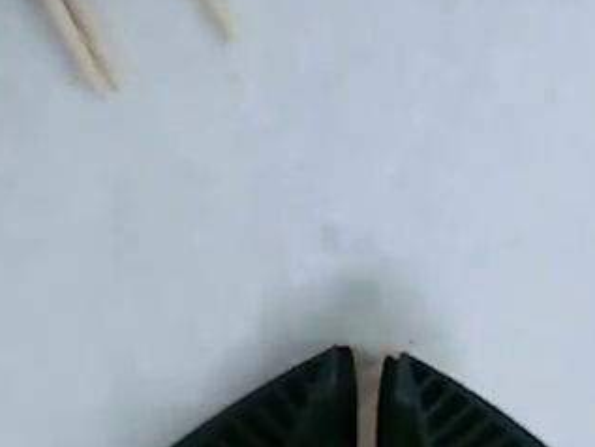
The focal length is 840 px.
[INFO] depth at pixel (201, 250) (centimetres): 24.3
[INFO] depth at pixel (293, 250) (centimetres): 24.9
[INFO] pixel (6, 153) camera distance (centimetres): 22.8
[INFO] pixel (372, 119) z distance from camera (centimetres): 24.7
[INFO] pixel (201, 250) to pixel (372, 119) dist (centimetres): 6.2
[INFO] pixel (284, 21) distance to camera (centimetres): 23.7
